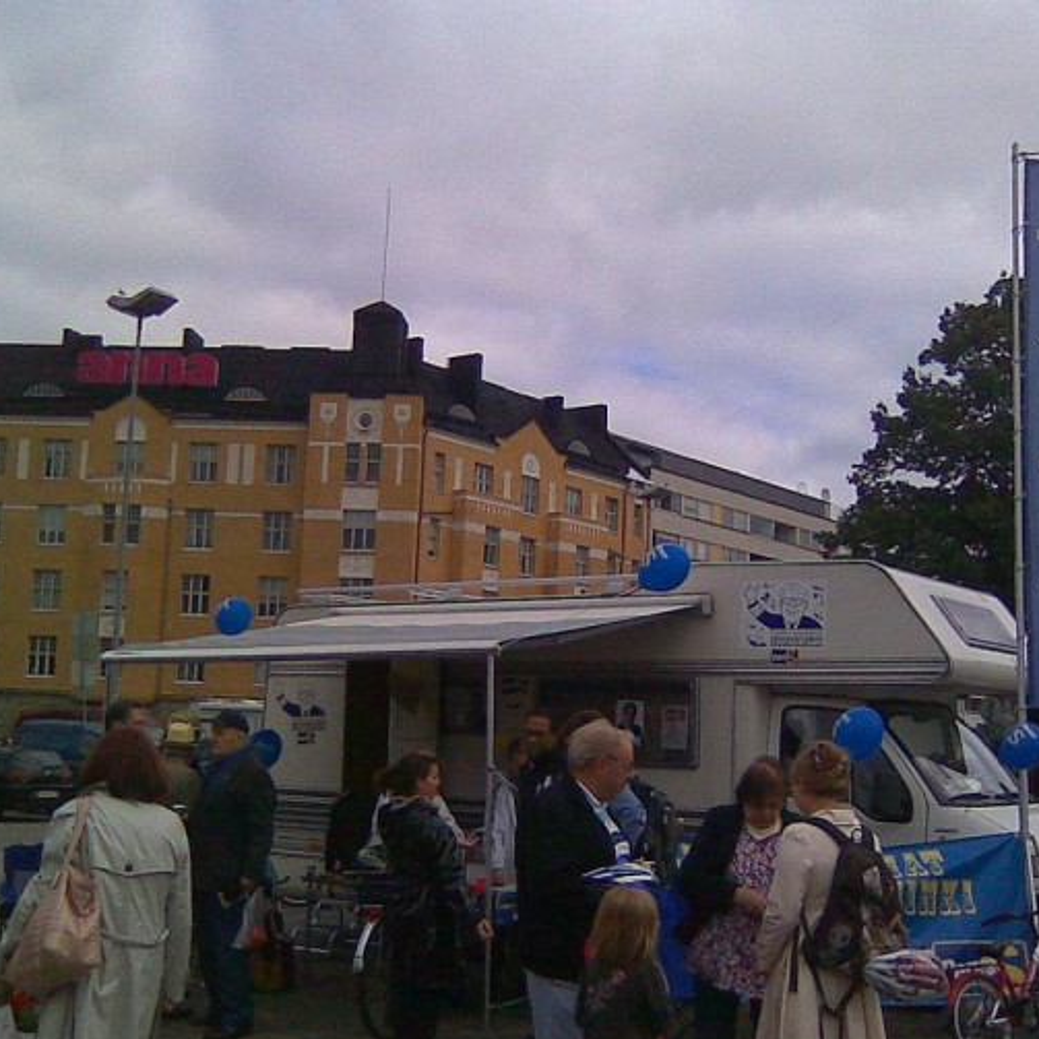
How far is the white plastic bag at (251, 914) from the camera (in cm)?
894.5
